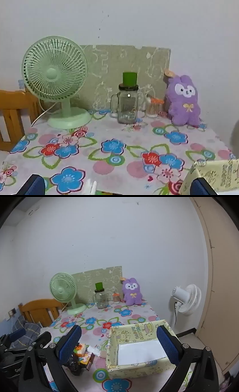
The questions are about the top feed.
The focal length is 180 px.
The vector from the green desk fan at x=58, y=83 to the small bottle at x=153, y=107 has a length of 38 centimeters.
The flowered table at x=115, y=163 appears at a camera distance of 42 centimeters.
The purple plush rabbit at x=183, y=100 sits 64 centimeters from the camera.
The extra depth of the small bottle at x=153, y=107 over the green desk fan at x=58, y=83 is 18 centimeters.
